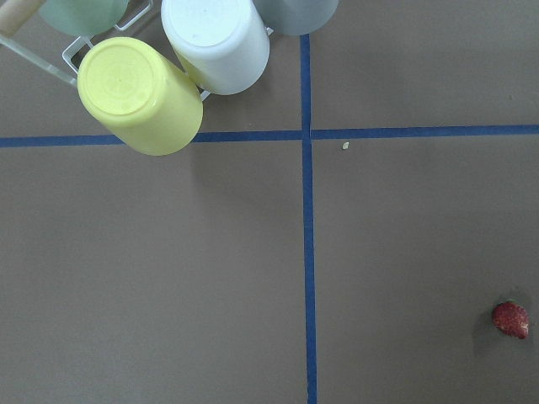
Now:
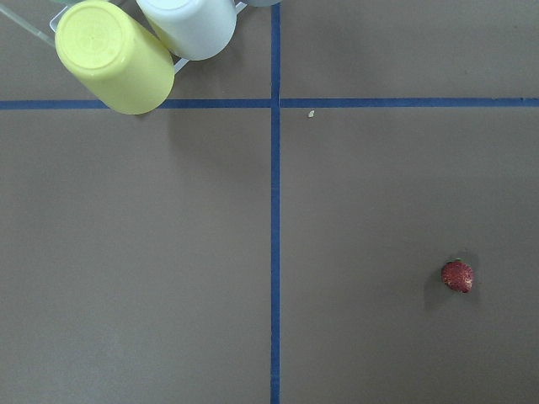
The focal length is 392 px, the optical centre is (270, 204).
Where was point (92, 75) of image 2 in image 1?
[119, 121]
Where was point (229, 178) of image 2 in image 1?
[258, 217]
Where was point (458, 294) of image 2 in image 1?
[513, 340]
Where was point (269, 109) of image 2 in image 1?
[299, 142]
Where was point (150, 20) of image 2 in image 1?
[180, 55]
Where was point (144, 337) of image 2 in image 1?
[168, 392]
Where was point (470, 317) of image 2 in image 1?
[523, 363]
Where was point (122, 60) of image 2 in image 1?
[153, 104]
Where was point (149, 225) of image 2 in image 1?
[172, 269]
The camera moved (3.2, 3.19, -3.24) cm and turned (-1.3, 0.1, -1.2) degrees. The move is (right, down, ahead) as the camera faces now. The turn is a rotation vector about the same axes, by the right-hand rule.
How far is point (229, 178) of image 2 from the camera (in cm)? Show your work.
Same point in image 1: (258, 217)
Lens distortion: small
With the camera's turn undone = (258, 217) rotated by (1.3, -0.1, 1.2) degrees = (257, 208)
Parallax in y = 208 − 178 = 30 px
Pixels from centre = 208 − 204 = 4 px
Depth = (focal length × move down − pixels from centre × move ahead) ÷ parallax = (392 × 3.19 − 4 × (-3.24)) ÷ 30 = (1250.48 − (-12.96)) ÷ 30 = 1263.44 ÷ 30 = 42.1 cm
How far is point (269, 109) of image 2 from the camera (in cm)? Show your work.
Same point in image 1: (299, 142)
Lens distortion: small
With the camera's turn undone = (299, 142) rotated by (1.3, -0.1, 1.2) degrees = (300, 133)
Parallax in x = 300 − 269 = 31 px
Pixels from centre = 300 − 270 = 30 px
Depth = (focal length × move right − pixels from centre × move ahead) ÷ parallax = (392 × 3.2 − 30 × (-3.24)) ÷ 31 = (1254.4 − (-97.2)) ÷ 31 = 1351.6 ÷ 31 = 43.6 cm
